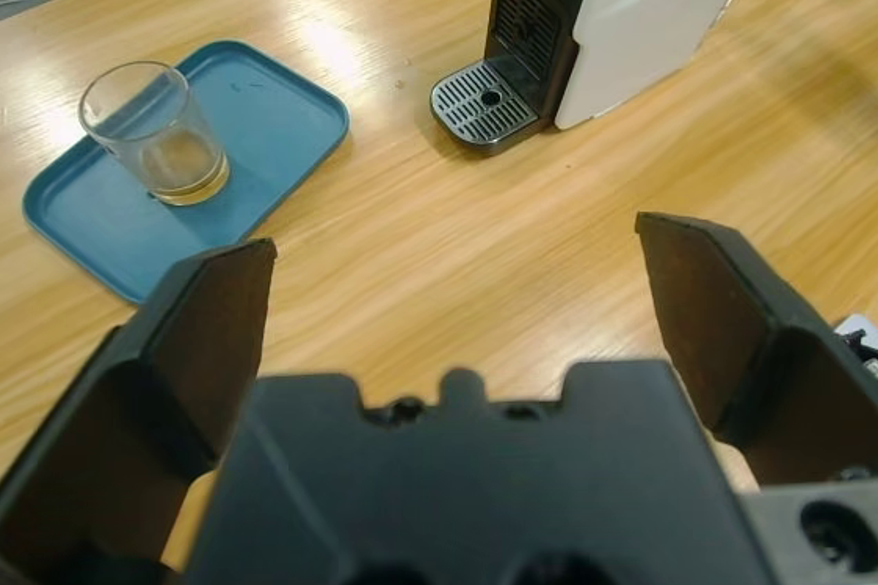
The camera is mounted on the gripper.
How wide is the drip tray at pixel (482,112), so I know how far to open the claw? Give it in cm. 8.9
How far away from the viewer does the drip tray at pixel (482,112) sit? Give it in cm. 41.2
